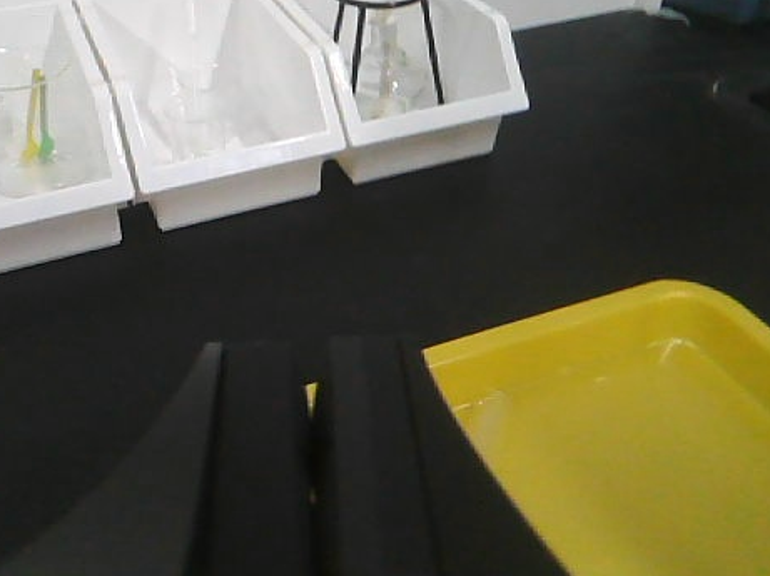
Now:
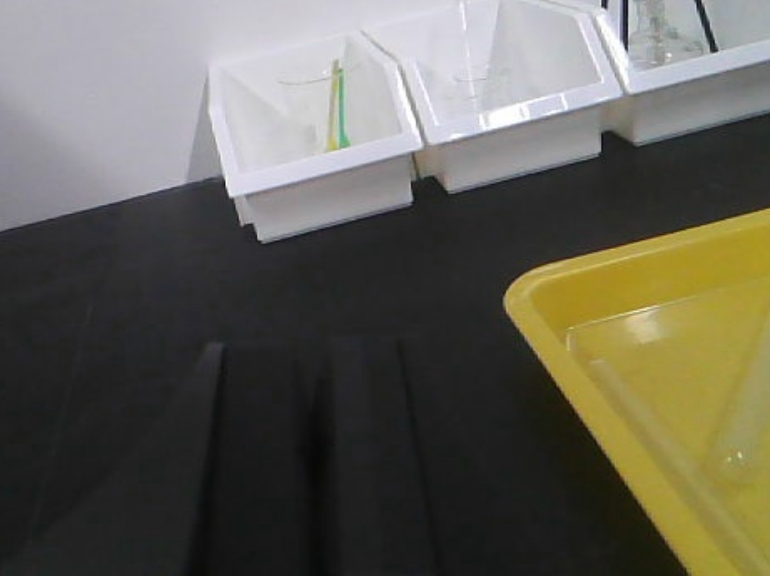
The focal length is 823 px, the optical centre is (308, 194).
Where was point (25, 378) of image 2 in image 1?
out of view
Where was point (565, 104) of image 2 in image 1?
[289, 154]
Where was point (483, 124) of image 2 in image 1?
[201, 172]
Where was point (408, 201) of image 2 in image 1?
[116, 240]
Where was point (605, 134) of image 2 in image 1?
[327, 165]
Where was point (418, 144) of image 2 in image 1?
[128, 191]
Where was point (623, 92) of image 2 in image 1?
[346, 144]
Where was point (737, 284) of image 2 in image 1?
hidden
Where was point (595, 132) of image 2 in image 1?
[316, 174]
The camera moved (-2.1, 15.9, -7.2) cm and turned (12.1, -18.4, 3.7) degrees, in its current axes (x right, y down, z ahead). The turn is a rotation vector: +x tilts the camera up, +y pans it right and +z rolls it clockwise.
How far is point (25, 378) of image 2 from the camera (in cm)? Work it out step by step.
Match in image 1: out of view, so can't triangulate
Depth ≈ 55.0 cm
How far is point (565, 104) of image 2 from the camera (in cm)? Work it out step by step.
Match in image 1: (289, 154)
Lens distortion: small
Corrected for the turn = (289, 154) rotated by (-12.1, 18.4, -3.7) degrees = (566, 325)
Shift in y = 325 − 104 = 221 px
Pixels from centre = 325 − 194 = 131 px
Depth = (focal length × move down − pixels from centre × move ahead) ÷ shift = (823 × 15.9 − 131 × (-7.2)) ÷ 221 = (13085.7 − (-943.2)) ÷ 221 = 14028.9 ÷ 221 = 63.5 cm
